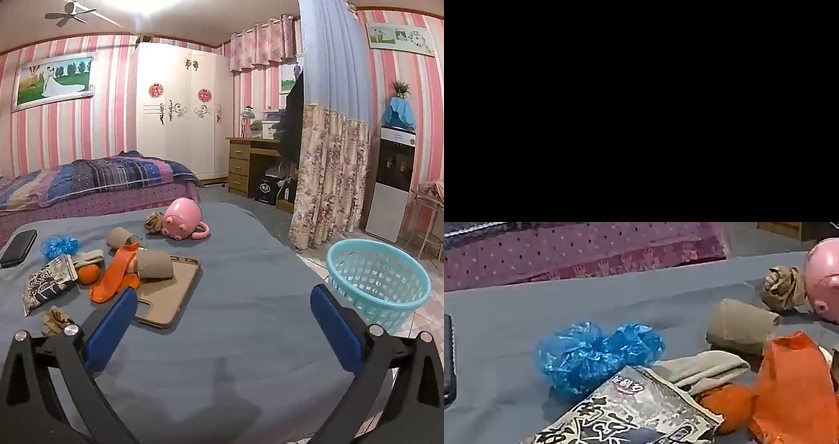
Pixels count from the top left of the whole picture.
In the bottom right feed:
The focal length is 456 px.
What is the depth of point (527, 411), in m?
0.340
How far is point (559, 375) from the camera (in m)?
0.338
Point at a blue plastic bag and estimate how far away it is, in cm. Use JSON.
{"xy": [594, 349], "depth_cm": 34.7}
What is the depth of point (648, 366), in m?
0.350
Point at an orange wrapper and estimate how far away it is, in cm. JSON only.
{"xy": [796, 408], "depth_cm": 30.4}
